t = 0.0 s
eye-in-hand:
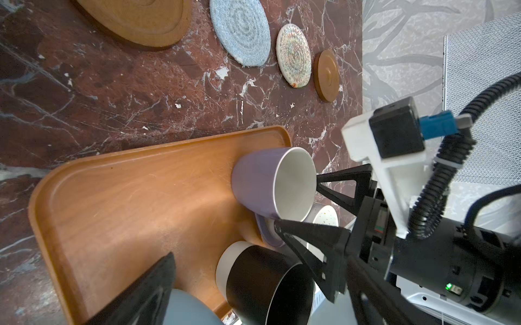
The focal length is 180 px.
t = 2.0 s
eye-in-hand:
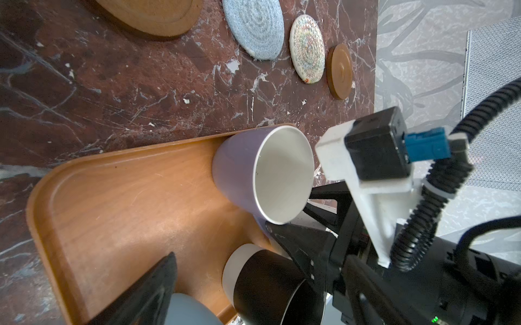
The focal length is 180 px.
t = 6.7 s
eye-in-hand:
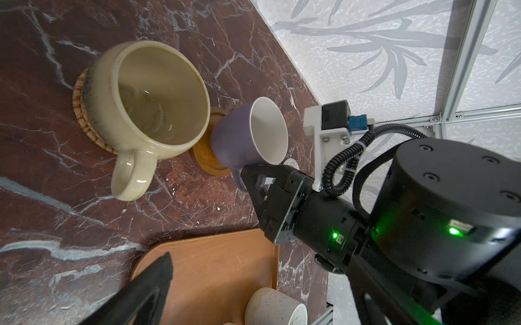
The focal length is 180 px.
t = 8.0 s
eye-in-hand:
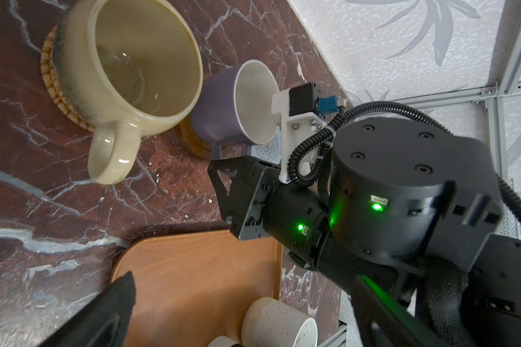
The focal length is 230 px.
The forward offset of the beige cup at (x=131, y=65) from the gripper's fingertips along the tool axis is 18 cm.
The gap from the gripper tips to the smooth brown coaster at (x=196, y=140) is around 22 cm.
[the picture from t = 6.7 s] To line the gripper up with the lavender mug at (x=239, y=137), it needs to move 2 cm to the left.
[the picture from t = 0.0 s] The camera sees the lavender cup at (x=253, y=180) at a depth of 22 cm.
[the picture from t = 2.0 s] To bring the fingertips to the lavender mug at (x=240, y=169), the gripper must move 2 cm to the left, 1 cm up and 8 cm forward.
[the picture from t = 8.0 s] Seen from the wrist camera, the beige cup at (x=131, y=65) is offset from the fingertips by 11 cm to the left.
